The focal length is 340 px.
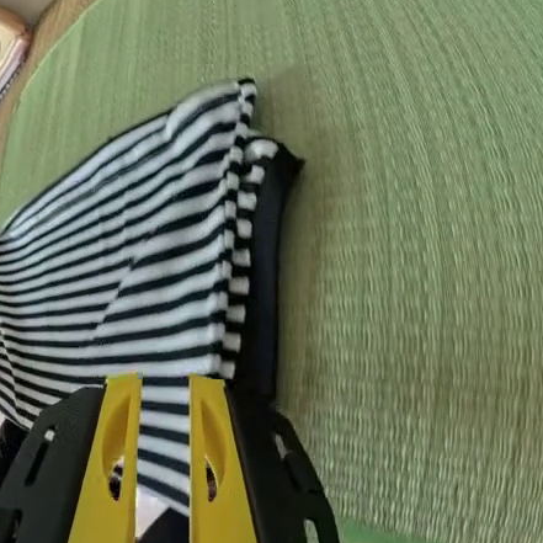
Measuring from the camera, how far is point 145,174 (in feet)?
0.92

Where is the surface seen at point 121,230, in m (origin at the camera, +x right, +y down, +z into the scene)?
(-0.128, -0.041, 0.290)

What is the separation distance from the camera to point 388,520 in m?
0.13

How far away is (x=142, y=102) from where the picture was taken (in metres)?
0.32

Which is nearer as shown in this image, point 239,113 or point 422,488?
point 422,488

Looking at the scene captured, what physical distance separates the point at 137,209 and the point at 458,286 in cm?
23.7

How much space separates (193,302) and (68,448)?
13.9 cm

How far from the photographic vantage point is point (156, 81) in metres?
0.32

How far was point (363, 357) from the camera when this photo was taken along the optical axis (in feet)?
0.55

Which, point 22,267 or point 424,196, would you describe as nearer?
point 424,196

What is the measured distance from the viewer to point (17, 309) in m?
0.38

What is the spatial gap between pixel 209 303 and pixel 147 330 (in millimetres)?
61

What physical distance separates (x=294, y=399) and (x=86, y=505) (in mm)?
133

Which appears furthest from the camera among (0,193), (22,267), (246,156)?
(0,193)

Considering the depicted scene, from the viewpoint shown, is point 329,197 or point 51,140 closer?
point 329,197

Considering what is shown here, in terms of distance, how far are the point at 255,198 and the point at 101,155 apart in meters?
0.20

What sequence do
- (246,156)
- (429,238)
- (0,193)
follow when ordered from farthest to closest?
(0,193) → (246,156) → (429,238)

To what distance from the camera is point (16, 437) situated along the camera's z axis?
347 mm

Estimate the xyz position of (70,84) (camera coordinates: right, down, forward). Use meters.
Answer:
(-0.256, -0.297, 0.432)

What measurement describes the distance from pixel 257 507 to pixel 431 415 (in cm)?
11.0

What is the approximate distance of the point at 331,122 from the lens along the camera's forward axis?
0.694 feet

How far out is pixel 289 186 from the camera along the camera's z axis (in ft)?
0.68

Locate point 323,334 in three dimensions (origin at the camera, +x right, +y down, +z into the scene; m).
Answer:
(0.027, 0.031, 0.181)
